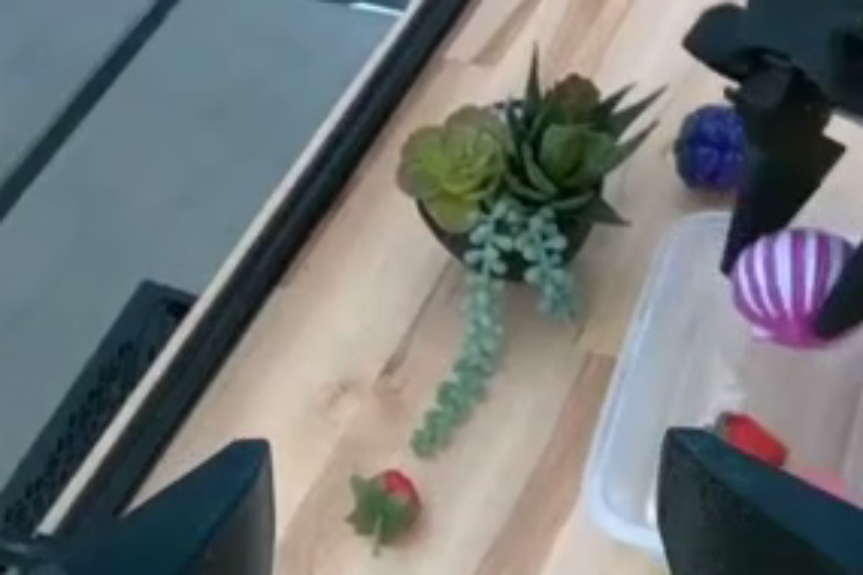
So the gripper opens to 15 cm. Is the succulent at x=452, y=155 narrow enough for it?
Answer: yes
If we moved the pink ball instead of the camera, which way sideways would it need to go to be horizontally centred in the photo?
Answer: left
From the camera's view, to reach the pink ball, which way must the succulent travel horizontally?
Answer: right
